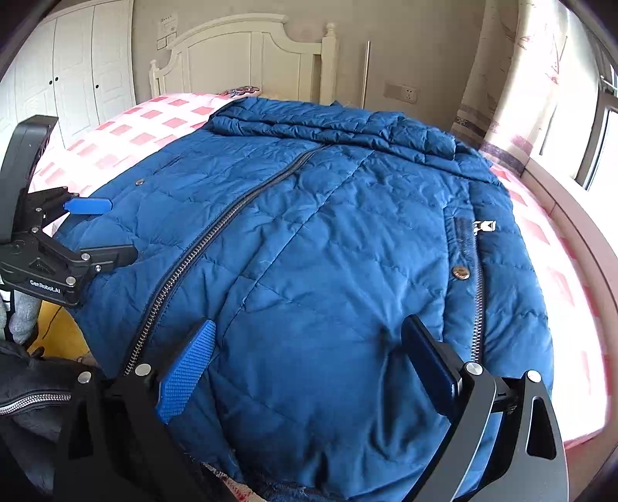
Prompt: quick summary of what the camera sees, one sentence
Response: A blue quilted jacket with zips is spread over a bed with pink and white checked bedding, with black gripper parts in the foreground.

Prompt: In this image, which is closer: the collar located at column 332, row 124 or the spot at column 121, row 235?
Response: the spot at column 121, row 235

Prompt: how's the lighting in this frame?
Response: Bright, with daylight from the right

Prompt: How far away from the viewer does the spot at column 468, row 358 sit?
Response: roughly 10.2 centimetres

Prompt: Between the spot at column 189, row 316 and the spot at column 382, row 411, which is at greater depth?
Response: the spot at column 189, row 316

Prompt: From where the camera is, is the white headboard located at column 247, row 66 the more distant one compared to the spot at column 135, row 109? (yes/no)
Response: yes

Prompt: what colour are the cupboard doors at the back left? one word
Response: White

